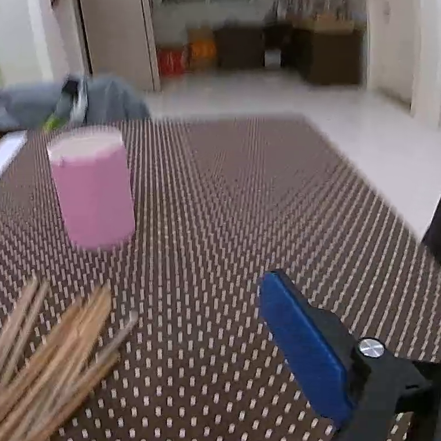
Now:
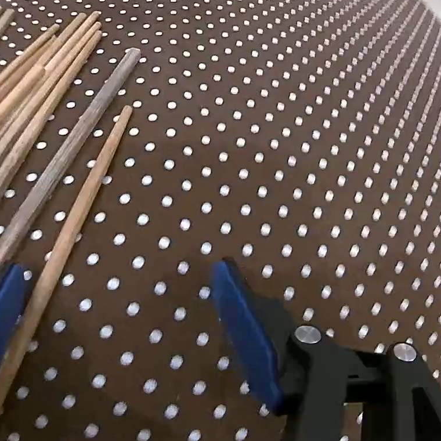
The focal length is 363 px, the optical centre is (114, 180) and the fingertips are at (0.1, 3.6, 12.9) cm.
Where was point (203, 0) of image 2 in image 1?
[190, 263]
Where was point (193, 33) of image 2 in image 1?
[182, 294]
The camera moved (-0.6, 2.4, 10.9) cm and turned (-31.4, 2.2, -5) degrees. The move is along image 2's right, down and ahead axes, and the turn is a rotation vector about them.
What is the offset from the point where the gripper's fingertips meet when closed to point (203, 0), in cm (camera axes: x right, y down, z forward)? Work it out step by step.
In image 1: (190, 263)
Lens distortion: too large to triangulate
Depth ~ 23.9 cm
Right of the camera ~ 6.6 cm
Down from the camera ~ -13.3 cm
From the fingertips = (right, down, depth) - fingertips = (6.6, -13.3, 23.9) - (0.1, 3.6, 12.9) = (6.5, -16.9, 11.0) cm
Between the fingers? no
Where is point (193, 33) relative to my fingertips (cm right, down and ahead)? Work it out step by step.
In image 1: (182, 294)
Lens distortion: too large to triangulate
Depth ~ 21.4 cm
Right of the camera ~ 5.0 cm
Down from the camera ~ -9.4 cm
From the fingertips = (right, down, depth) - fingertips = (5.0, -9.4, 21.4) - (0.1, 3.6, 12.9) = (4.9, -13.0, 8.5) cm
Between the fingers? no
